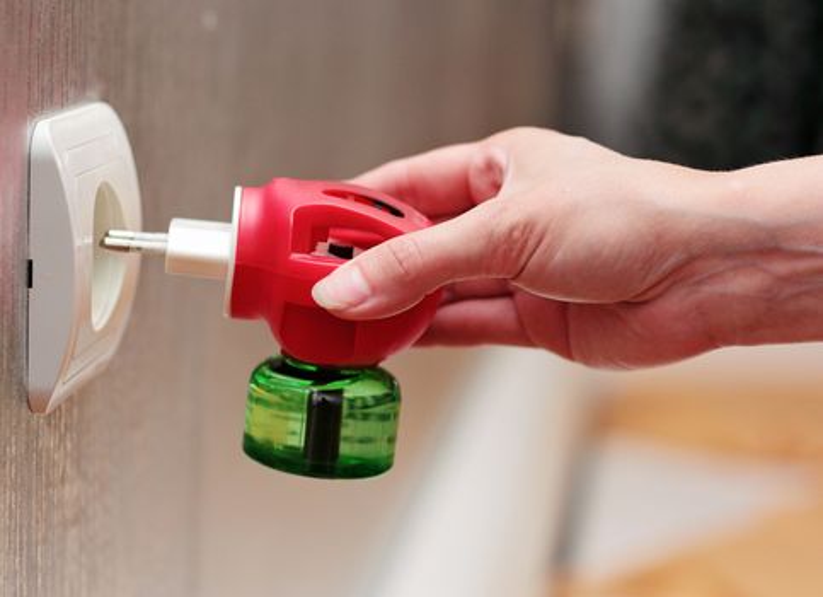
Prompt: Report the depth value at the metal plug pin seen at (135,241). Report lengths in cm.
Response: 52.8 cm

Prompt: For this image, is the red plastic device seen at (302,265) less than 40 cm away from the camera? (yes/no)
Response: no

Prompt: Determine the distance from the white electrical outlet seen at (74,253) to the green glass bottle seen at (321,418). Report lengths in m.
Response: 0.081 m

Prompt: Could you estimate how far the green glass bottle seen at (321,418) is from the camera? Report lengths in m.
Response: 0.520 m

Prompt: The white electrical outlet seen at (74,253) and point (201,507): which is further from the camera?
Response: point (201,507)

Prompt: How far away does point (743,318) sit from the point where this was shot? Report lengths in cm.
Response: 63.6 cm

